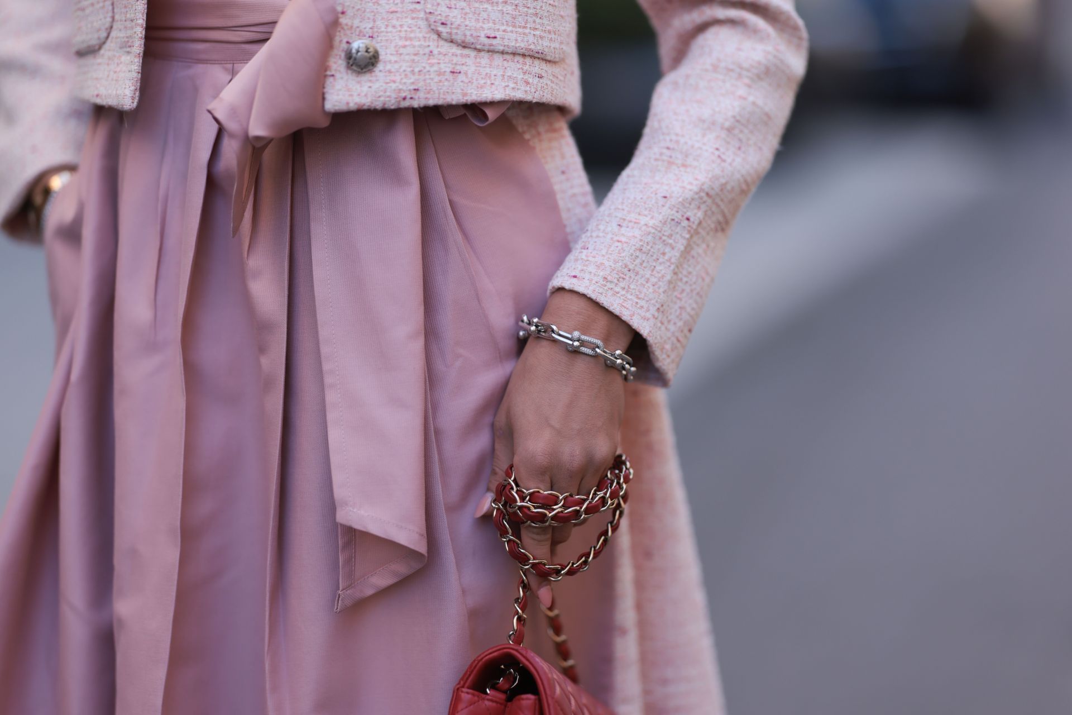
Physically, the chunky chain bracelet at pixel [578, 344] is about 6.9 cm in length.
